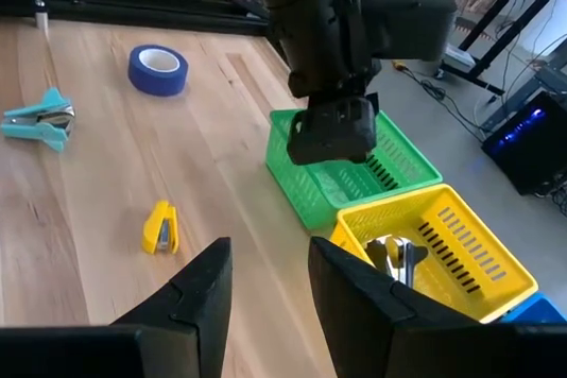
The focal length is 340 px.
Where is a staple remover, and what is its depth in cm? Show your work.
Pixel: (43, 121)
Endpoints: (18, 108), (73, 125)
Span in pixels = √((73 - 18)² + (125 - 108)²) = 58 px
True span ≈ 4.8 cm
Distance from the camera = focal length × true span / span in pixels = 340 × 4.8 / 58 = 28.1 cm
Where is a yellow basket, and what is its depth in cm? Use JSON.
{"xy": [470, 275], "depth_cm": 31.7}
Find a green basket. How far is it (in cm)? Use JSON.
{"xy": [388, 174], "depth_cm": 38.1}
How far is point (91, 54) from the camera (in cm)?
38.0
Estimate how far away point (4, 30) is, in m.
0.360
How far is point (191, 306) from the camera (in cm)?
6.3
